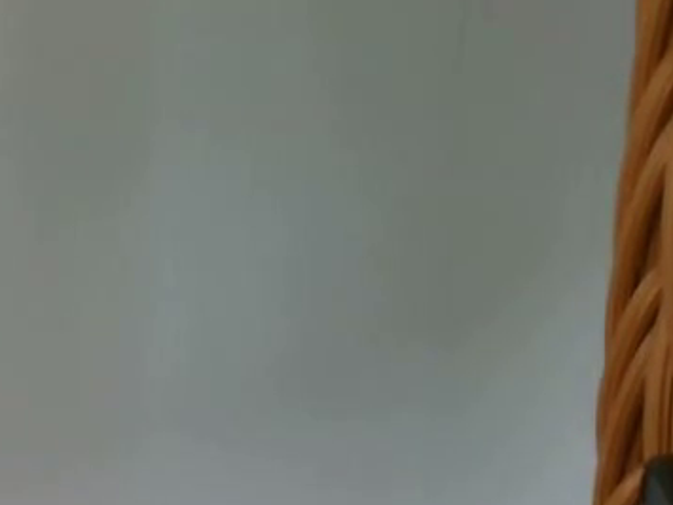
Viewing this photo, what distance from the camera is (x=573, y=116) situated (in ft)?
0.970

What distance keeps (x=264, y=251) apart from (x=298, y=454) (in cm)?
5.0

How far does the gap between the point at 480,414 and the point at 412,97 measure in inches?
3.38

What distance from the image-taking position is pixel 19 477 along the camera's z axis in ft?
0.767

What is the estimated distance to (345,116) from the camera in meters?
0.258

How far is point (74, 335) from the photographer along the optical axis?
0.767ft

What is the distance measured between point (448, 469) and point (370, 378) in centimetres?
3.8

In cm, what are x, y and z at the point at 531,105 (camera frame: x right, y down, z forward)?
(4.8, -3.6, 28.7)

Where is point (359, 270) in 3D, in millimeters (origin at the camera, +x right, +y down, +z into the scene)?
(5, 4, 269)

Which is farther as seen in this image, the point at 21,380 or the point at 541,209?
the point at 541,209

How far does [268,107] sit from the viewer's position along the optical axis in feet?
0.810

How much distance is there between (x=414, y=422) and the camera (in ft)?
0.945

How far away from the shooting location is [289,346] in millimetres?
263

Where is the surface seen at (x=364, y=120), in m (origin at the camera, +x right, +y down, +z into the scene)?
(0.006, -0.030, 0.261)

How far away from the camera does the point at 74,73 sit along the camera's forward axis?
22.2cm

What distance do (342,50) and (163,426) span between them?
9.0 centimetres

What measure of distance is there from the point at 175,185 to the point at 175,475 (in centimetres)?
6.4

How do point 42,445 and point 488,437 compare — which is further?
point 488,437

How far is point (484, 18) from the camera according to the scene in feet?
0.897

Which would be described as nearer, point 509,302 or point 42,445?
point 42,445

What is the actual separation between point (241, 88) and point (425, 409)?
0.096 m
